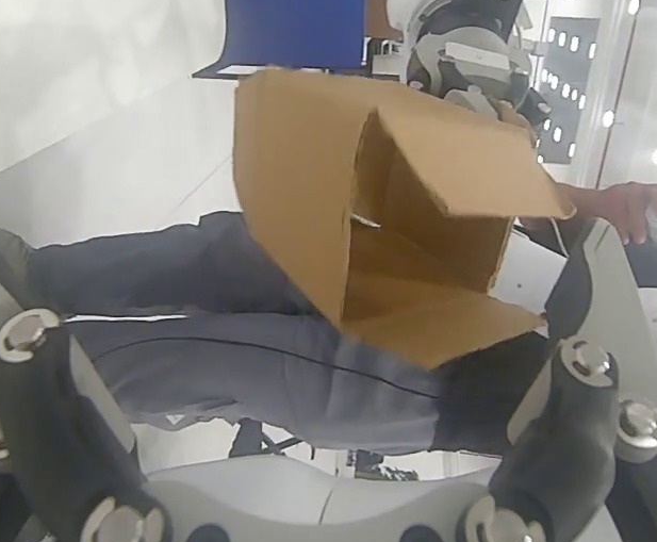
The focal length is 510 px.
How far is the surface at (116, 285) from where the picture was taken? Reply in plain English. 1.058 metres or so.
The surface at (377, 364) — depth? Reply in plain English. 0.860 metres from the camera.
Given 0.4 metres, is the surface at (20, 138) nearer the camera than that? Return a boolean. true
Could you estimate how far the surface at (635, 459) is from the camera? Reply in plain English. Approximately 0.083 metres.
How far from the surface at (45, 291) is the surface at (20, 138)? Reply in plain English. That's roughly 0.885 metres.
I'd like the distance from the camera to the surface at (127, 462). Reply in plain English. Depth: 0.073 metres.
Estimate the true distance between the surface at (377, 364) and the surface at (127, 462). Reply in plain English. That's roughly 0.804 metres.
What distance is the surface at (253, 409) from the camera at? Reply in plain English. 0.880 metres.
